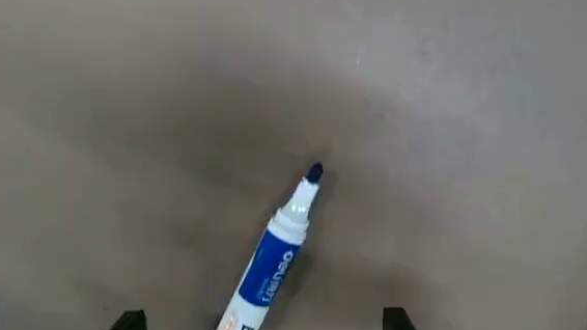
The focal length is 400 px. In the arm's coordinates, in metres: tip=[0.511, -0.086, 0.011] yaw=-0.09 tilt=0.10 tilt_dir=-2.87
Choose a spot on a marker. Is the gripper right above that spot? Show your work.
Marker: pixel (276, 251)
Spot straight below the gripper: (268, 311)
Gap right in the picture ≈ 0.004 m
Gap up in the picture ≈ 0.025 m
Picture right, in the arm's axes = (cos(yaw), sin(yaw)) = (cos(-0.09), sin(-0.09)) = (0.996, -0.090)
Picture up, in the arm's axes = (-sin(yaw), cos(yaw)) = (0.090, 0.996)
Move = gap right × picture right + gap up × picture up = 0.004 × (0.996, -0.090) + 0.025 × (0.090, 0.996) = (0.006, 0.025) m
Target = tip + move = (0.511, -0.086) + (0.006, 0.025) = (0.517, -0.061) m
Length of the move = √(0.006² + 0.025²) = 0.026 m
Lined up (within 0.02 m)? 0.026 ≥ 0.02, so no
